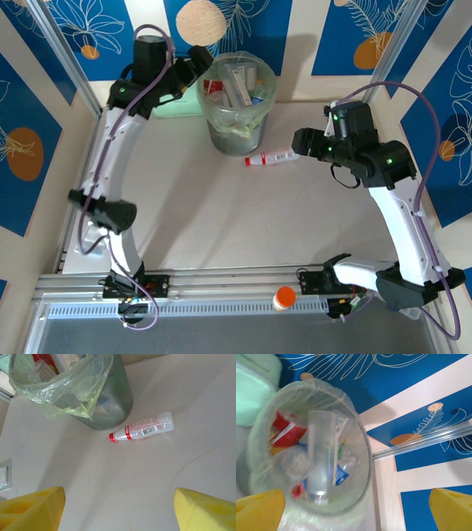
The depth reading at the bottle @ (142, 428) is 426 mm.
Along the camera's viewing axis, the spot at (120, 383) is 394 mm out.
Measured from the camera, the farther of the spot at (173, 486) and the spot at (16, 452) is the spot at (16, 452).
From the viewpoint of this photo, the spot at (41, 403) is 291 mm away.
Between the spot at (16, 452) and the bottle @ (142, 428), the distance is 585 mm.
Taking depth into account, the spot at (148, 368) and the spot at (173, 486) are 432 mm apart.
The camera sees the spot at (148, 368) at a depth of 548 mm.
